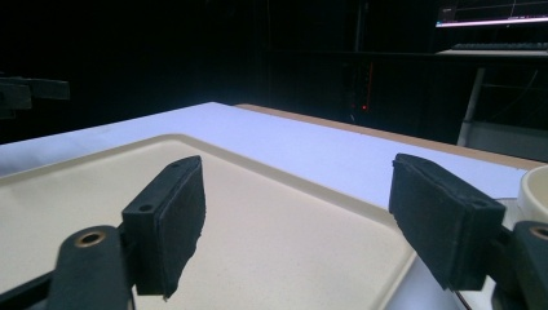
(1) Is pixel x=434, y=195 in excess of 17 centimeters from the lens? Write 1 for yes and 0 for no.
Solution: 0
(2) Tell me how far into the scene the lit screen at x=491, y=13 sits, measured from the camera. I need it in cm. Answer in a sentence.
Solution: The lit screen at x=491, y=13 sits 125.4 centimeters from the camera.
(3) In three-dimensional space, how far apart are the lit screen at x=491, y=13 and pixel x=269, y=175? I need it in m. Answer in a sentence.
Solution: Measured point to point, the lit screen at x=491, y=13 and pixel x=269, y=175 are 1.516 meters apart.
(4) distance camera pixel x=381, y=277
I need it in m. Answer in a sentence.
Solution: Pixel x=381, y=277 is at a depth of 0.184 meters.
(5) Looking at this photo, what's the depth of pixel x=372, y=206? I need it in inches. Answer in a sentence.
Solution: The camera sees pixel x=372, y=206 at a depth of 9.5 inches.
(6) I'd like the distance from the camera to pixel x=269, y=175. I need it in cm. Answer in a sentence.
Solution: Looking through the camera, pixel x=269, y=175 is about 31.6 centimeters away.
